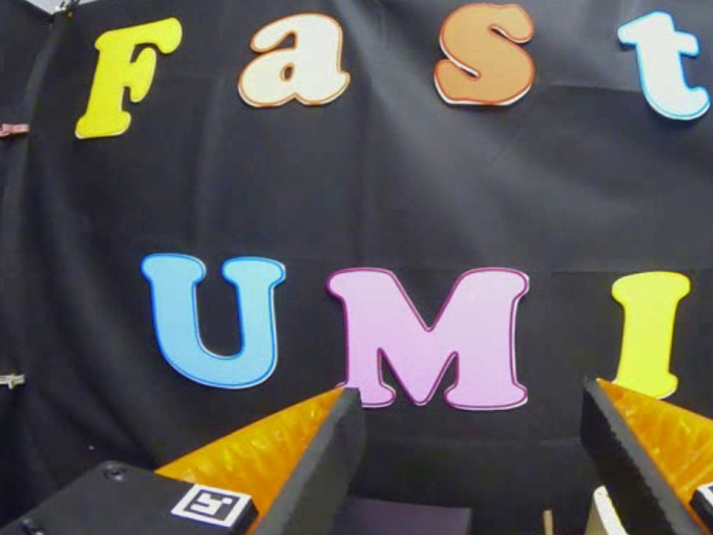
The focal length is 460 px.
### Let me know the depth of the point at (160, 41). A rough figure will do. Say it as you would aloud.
Eighty-six centimetres.

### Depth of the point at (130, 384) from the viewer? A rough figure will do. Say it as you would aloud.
Ninety-eight centimetres.

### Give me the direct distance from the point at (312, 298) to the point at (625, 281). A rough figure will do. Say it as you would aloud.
Fifty-six centimetres.

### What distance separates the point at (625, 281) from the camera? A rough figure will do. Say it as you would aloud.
Seventy-one centimetres.

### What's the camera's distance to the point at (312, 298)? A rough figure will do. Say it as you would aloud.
Eighty-five centimetres.

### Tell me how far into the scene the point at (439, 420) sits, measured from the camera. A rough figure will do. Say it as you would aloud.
Eighty-one centimetres.

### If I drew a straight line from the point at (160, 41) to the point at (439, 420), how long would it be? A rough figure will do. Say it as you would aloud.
One hundred eight centimetres.

